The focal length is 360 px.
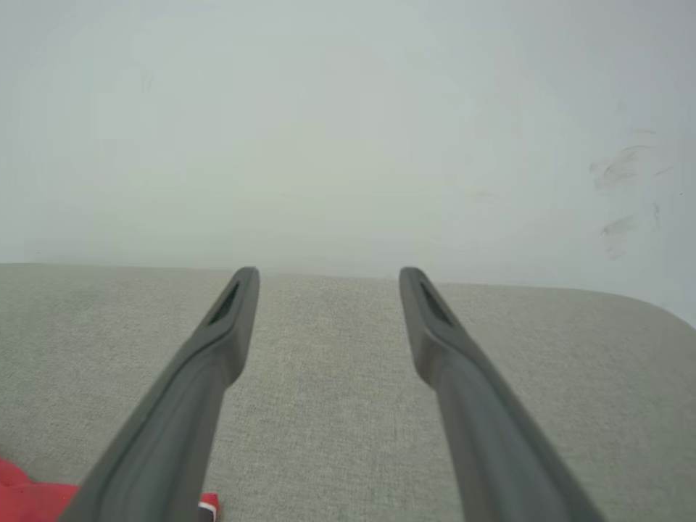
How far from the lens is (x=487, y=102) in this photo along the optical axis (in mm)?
520

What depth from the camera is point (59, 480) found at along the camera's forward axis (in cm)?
20.9

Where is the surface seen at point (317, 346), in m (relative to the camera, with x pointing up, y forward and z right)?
(-0.078, 0.328, -0.028)

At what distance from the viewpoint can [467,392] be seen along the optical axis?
0.235 feet

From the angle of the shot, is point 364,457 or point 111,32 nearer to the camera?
point 364,457

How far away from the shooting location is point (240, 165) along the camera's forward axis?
1.961ft

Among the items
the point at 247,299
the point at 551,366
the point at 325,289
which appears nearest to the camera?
the point at 247,299

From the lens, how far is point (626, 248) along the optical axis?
1.925 feet

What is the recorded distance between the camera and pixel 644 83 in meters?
0.49

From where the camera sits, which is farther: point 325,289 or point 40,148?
point 40,148

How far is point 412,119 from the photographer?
53.9cm

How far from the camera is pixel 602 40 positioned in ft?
1.55

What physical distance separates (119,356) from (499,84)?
576mm

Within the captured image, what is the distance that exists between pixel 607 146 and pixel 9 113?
1.03 meters

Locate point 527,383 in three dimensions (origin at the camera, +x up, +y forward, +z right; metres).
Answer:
(-0.100, 0.297, 0.145)

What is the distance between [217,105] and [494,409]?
2.023 ft

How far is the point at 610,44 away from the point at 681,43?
0.09 meters

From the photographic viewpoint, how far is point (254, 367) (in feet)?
0.99

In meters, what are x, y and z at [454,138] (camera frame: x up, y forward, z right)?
(0.187, 0.545, 0.160)

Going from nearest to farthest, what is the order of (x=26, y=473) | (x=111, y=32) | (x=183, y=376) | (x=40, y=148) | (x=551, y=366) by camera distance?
(x=183, y=376), (x=26, y=473), (x=551, y=366), (x=111, y=32), (x=40, y=148)

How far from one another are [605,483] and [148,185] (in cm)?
73.0

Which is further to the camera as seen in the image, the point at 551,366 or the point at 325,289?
the point at 325,289

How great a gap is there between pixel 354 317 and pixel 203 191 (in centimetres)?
41.0
